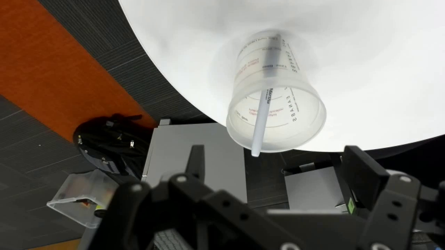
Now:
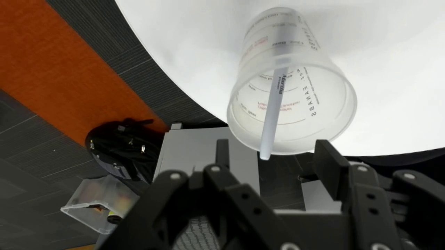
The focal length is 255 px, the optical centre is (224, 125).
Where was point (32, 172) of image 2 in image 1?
[16, 167]
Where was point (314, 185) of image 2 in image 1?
[296, 178]
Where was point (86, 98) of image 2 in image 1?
[73, 93]
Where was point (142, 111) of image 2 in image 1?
[131, 107]
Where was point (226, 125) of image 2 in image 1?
[214, 122]
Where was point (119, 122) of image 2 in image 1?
[107, 117]
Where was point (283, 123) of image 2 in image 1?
[269, 126]
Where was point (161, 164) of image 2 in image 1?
[150, 160]
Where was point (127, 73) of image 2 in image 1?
[116, 70]
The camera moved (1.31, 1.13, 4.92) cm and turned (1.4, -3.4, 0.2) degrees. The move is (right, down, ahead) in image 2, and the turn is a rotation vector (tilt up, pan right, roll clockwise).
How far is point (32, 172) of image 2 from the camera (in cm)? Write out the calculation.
Match in image 1: (16, 167)
Lens distortion: small
Without the rotation = (16, 167) rotated by (-1.4, 3.4, -0.2) degrees = (39, 172)
Parallax in x = 39 - 32 = 7 px, too small to triangulate
Depth by eye ~ 178.4 cm
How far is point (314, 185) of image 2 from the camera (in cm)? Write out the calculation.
Match in image 1: (296, 178)
Lens distortion: small
Without the rotation = (296, 178) rotated by (-1.4, 3.4, -0.2) degrees = (313, 185)
Parallax in x = 313 - 314 = -1 px, too small to triangulate
Depth by eye ~ 156.4 cm
